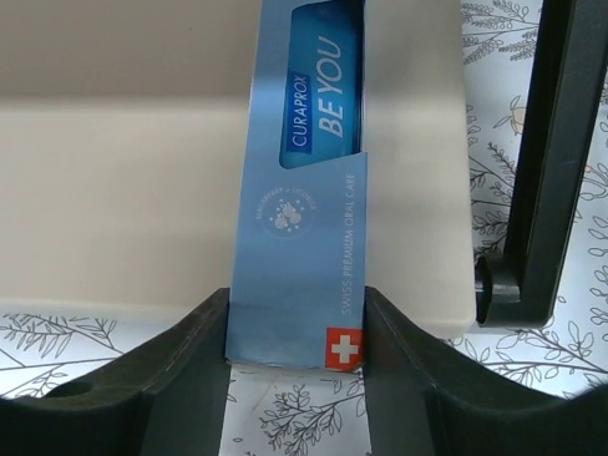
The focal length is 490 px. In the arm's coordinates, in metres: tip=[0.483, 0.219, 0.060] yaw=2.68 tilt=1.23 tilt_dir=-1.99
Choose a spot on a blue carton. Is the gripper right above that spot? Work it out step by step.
Blue carton: at (295, 312)
Spot straight below the gripper: (296, 300)
Error right in the image ≈ 0.003 m
Error up in the image ≈ -0.008 m
Image right, in the arm's axes = (cos(yaw), sin(yaw)) = (cos(2.68), sin(2.68)) = (-0.895, 0.445)
Image up, in the arm's axes = (-sin(yaw), cos(yaw)) = (-0.445, -0.895)
Move = error right · image right + error up · image up = 0.003 · (-0.895, 0.445) + (-0.008) · (-0.445, -0.895) = (0.001, 0.008) m
New position = tip + move = (0.483, 0.219) + (0.001, 0.008) = (0.484, 0.227) m
Length of the move = √(0.001² + 0.008²) = 0.008 m
Lined up (within 0.02 m)? 0.008 < 0.02, so yes
